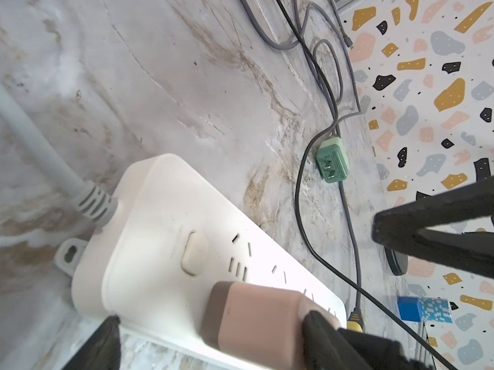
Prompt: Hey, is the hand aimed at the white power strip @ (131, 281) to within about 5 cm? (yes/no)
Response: yes

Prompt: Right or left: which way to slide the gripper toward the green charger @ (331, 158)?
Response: right

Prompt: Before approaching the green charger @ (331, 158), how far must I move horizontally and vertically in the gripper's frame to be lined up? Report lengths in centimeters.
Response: right 14.4 cm, down 3.6 cm

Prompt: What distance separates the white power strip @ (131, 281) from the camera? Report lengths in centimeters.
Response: 9.5 cm

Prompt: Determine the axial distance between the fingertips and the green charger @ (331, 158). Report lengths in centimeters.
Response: 22.7 cm

